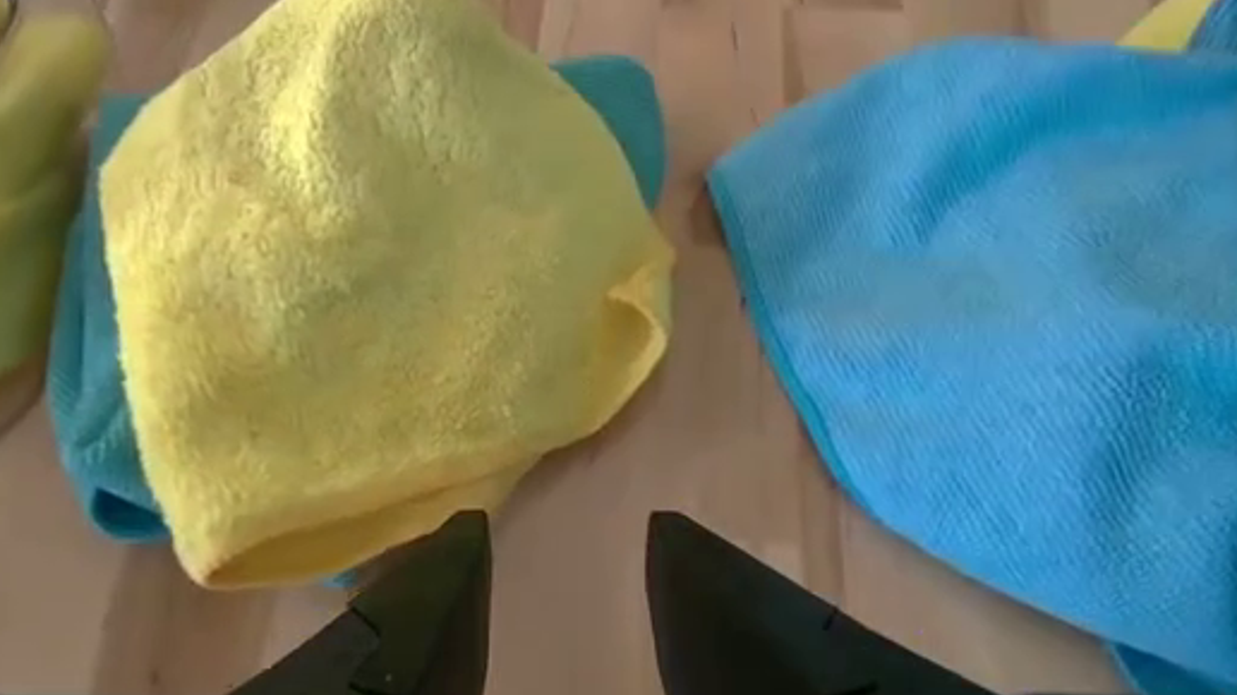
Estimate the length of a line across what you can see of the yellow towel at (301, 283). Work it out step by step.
Physical span ≈ 14.5 cm
Edge pixels: (123, 358), (618, 152)
Span in the image = √((618 - 123)² + (358 - 152)²) = 536 px
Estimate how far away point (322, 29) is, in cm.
18.7
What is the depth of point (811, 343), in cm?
21.3
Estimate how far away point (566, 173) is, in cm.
21.3
